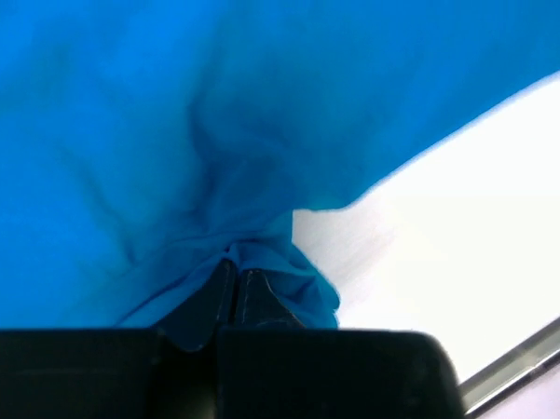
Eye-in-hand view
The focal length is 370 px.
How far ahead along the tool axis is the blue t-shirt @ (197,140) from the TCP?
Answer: roughly 0.032 metres
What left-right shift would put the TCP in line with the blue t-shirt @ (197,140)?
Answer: left: 0.017 metres
